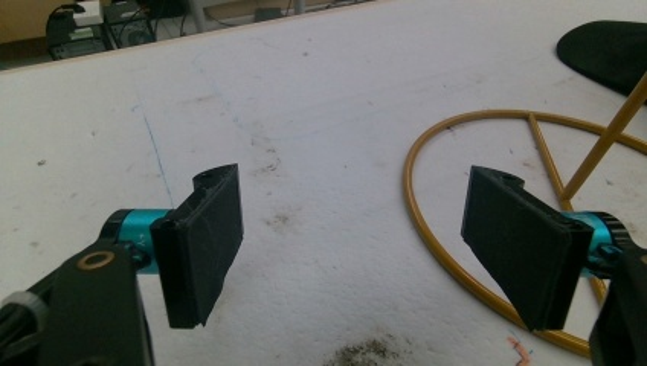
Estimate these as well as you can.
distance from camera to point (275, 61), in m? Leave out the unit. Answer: 0.302
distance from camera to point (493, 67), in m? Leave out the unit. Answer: 0.293
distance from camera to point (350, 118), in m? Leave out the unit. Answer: 0.233
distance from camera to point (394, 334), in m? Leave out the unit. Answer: 0.123
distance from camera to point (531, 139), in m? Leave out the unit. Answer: 0.215
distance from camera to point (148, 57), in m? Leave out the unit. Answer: 0.317
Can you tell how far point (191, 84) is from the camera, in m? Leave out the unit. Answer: 0.273
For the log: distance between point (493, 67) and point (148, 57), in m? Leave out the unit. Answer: 0.322
